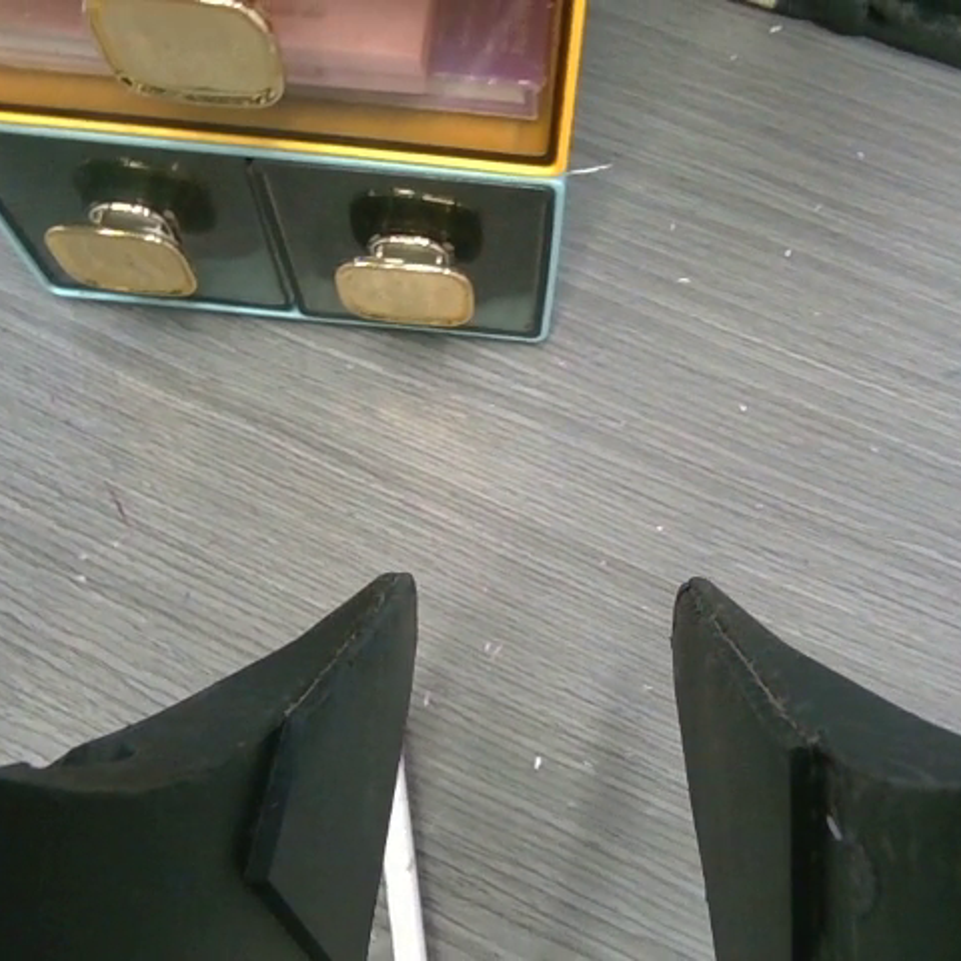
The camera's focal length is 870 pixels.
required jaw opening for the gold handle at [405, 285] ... 25 mm
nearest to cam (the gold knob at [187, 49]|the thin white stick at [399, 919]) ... The gold knob
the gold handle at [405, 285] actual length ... 38 mm
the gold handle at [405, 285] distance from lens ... 242 mm
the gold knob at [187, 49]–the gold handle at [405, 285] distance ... 80 mm
